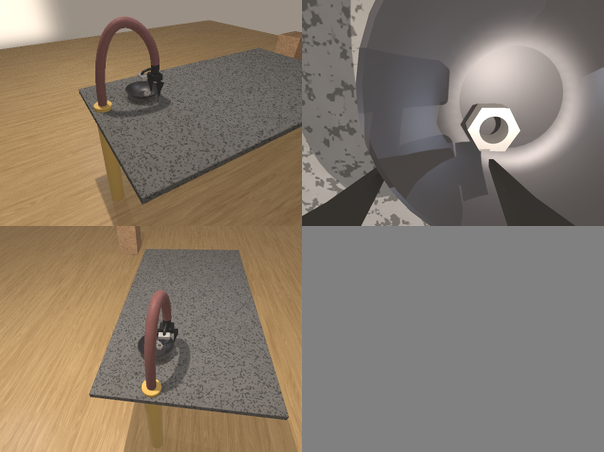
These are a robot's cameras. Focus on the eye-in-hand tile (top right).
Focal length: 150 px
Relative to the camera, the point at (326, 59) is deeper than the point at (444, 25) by 2.2 cm.
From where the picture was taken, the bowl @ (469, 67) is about 11.1 cm away.
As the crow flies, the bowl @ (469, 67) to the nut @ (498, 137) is 5.7 cm.
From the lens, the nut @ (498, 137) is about 11.4 cm away.
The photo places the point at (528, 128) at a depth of 12.3 cm.
